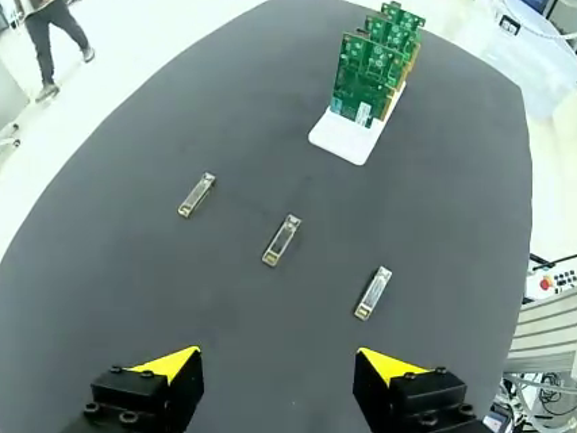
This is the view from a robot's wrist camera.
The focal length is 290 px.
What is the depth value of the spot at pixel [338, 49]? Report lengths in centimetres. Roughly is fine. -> Around 48 centimetres.
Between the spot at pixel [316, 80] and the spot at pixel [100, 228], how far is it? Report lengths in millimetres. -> roughly 383 millimetres
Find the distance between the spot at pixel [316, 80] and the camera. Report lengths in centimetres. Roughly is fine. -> 43 centimetres, roughly.
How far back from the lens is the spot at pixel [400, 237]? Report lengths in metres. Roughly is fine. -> I'd estimate 0.31 metres.
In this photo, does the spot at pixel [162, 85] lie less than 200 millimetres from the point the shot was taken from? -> no
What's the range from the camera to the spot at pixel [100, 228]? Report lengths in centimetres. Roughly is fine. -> That's 30 centimetres.
